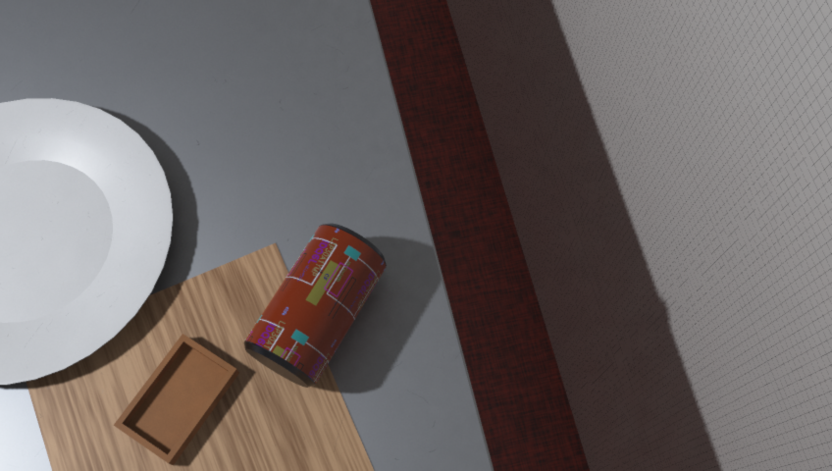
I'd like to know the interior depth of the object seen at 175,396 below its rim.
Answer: 1 cm
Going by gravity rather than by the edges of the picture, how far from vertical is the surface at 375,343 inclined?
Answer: 90°
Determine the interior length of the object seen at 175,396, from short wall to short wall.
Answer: 8 cm
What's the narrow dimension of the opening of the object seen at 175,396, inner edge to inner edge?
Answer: 5 cm
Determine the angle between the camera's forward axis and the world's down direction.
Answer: 22°
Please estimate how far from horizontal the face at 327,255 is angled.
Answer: 11°
